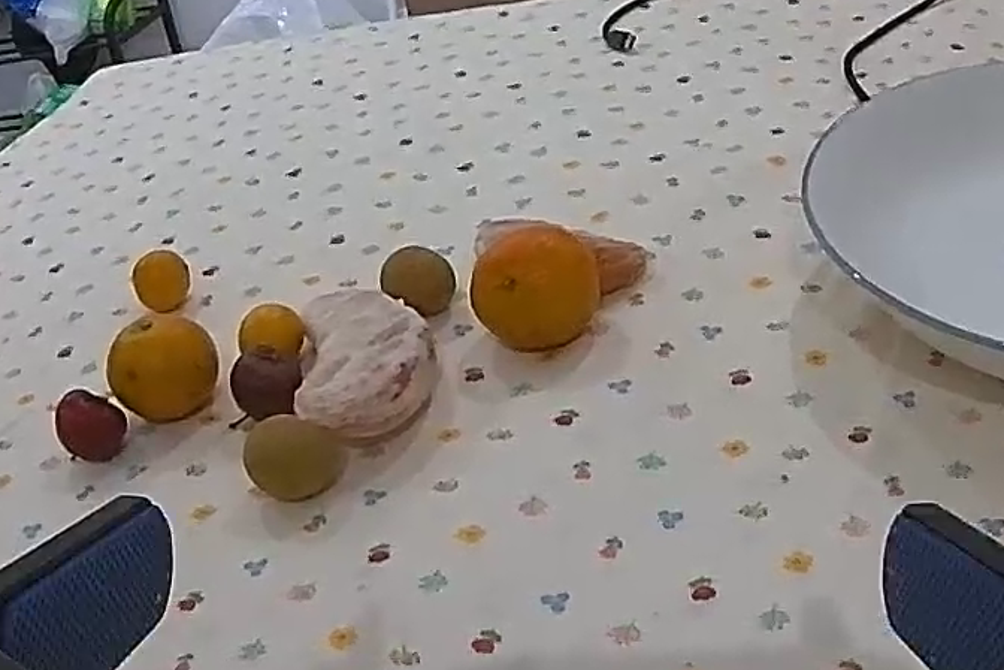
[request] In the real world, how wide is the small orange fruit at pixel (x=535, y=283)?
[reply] 0.043 m, roughly.
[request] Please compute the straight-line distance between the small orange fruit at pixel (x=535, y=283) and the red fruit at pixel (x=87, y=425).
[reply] Around 0.159 m, point to point.
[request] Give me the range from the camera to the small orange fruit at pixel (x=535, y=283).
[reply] 0.362 m or so.
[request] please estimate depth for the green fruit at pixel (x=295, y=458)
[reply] It's about 0.323 m away.
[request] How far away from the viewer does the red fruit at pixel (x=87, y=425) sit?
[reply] About 0.354 m from the camera.
